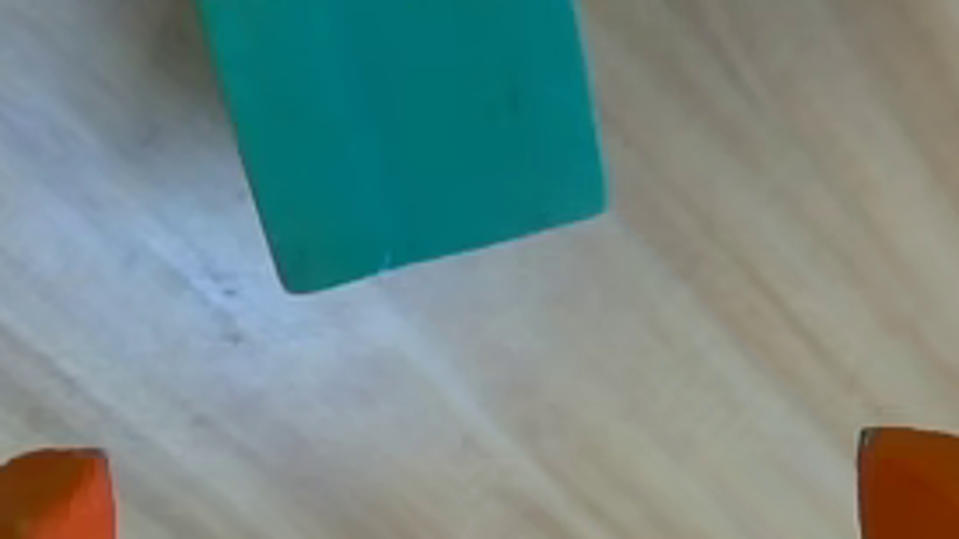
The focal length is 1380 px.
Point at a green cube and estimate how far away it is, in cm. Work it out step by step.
Location: (397, 64)
Edges: (227, 104), (575, 11)
Size in pixels = sqrt((575 - 227)^2 + (104 - 11)^2) = 360 px
Physical size: about 4.0 cm
Depth = focal length * physical size / size in pixels = 1380 * 4.0 / 360 = 15.3 cm
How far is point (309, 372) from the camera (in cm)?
21.6
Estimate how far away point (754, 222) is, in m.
0.21
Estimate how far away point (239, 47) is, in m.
0.15
